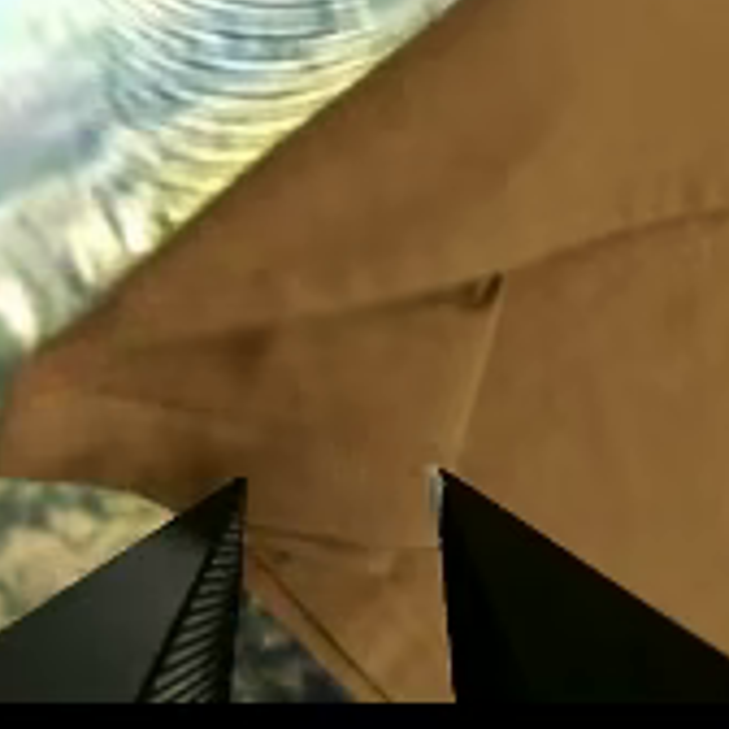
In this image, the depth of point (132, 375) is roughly 216 mm.
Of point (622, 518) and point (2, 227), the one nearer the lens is point (2, 227).
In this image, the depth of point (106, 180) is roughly 203 mm.
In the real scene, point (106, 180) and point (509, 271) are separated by 92 mm, point to point.
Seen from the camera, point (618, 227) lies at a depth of 243 mm.
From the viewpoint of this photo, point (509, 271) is 238 mm away.
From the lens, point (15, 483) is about 223 mm away.
